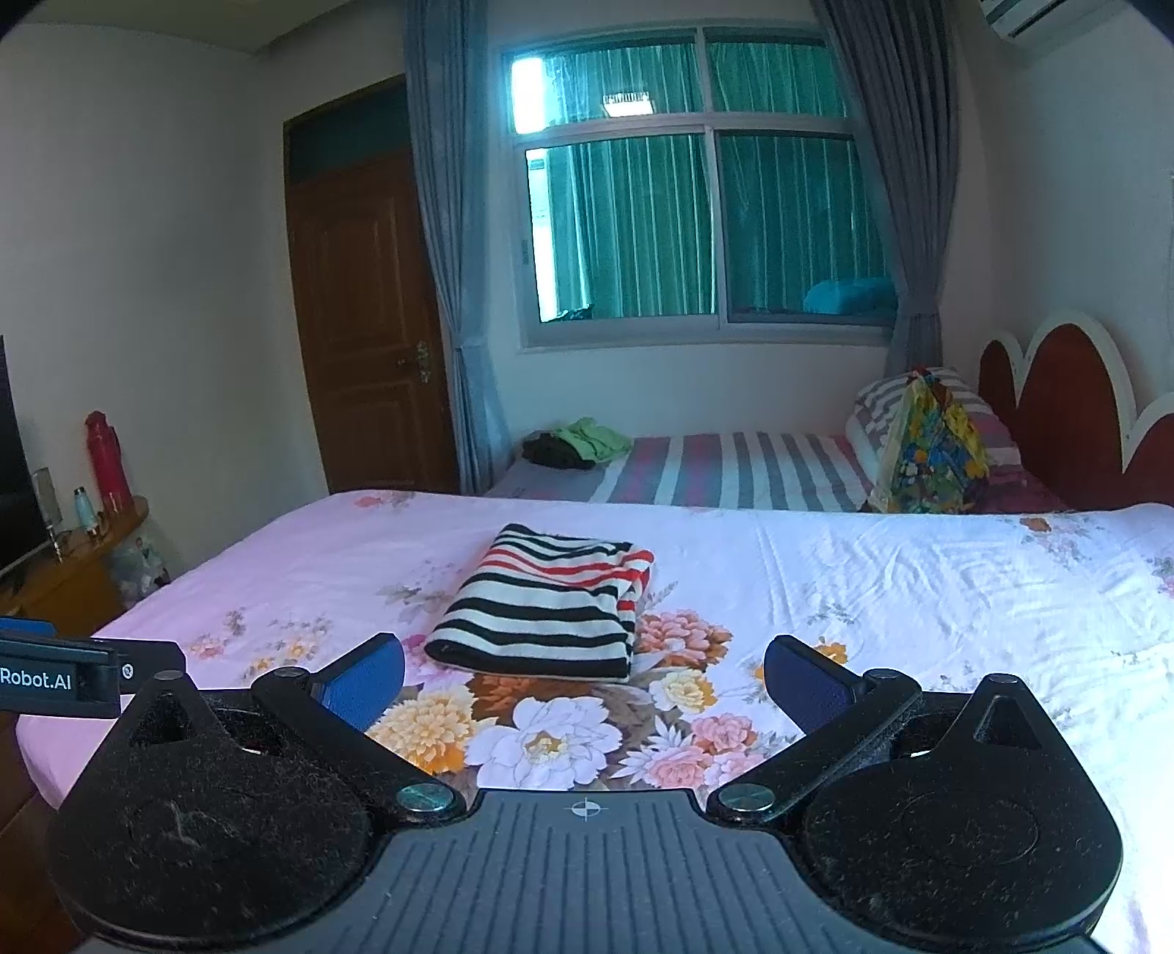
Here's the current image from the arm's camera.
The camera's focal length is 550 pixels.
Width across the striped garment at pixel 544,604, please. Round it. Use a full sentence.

The real-world width of the striped garment at pixel 544,604 is close to 22 cm.

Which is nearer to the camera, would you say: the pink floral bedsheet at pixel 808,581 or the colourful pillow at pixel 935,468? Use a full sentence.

Measured from the camera, the closer of the pink floral bedsheet and the colourful pillow at pixel 935,468 is the pink floral bedsheet.

